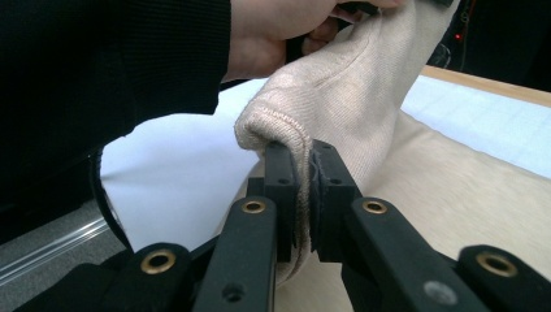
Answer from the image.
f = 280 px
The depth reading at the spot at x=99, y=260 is 104.6 centimetres.
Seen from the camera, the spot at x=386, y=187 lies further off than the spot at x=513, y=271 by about 19.3 centimetres.
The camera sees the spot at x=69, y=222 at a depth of 118.9 centimetres.
